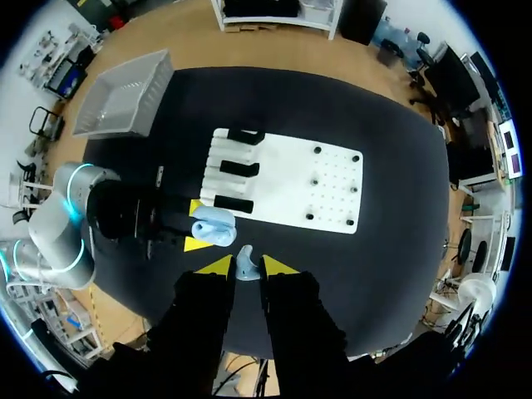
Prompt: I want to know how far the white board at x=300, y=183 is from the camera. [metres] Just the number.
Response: 0.301

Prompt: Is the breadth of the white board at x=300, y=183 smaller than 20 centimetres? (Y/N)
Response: Y

